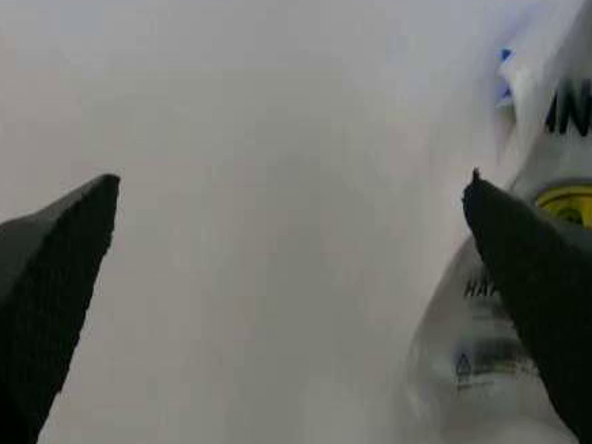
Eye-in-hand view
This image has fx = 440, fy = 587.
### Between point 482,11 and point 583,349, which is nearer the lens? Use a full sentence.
Weighing point 583,349 against point 482,11 for camera distance, the nearer is point 583,349.

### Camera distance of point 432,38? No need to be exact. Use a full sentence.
From where the picture was taken, point 432,38 is about 412 mm away.

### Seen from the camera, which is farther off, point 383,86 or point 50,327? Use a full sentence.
For point 383,86 versus point 50,327, the deeper object is point 383,86.

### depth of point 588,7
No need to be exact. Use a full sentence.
The camera sees point 588,7 at a depth of 393 mm.

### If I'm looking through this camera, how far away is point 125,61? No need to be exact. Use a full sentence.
From the lens, point 125,61 is about 405 mm away.

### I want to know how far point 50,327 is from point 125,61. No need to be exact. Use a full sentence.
The direct distance between point 50,327 and point 125,61 works out to 363 mm.

